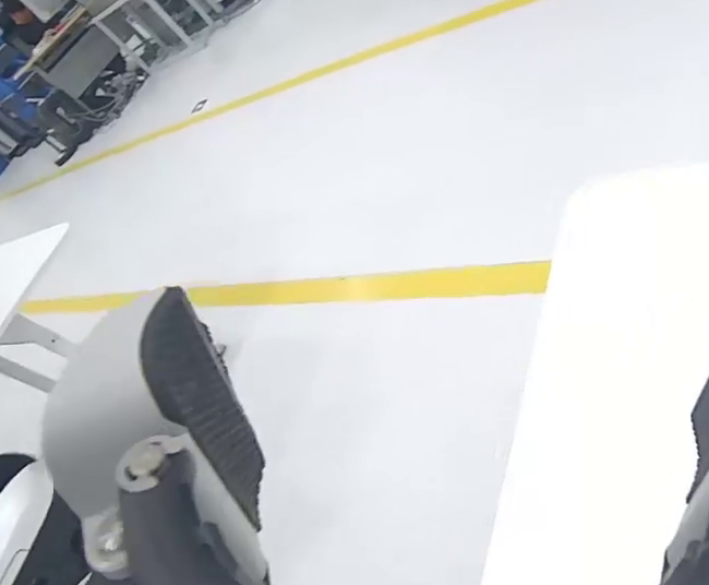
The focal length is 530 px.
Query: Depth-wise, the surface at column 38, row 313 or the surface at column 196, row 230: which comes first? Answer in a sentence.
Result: The surface at column 196, row 230 sits closer.
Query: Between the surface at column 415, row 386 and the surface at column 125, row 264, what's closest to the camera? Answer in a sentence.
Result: That's the surface at column 415, row 386.
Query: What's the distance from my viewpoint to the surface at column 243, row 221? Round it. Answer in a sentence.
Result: I'd estimate 2.4 metres.
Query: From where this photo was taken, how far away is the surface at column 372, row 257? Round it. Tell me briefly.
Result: Maybe 1.8 metres.
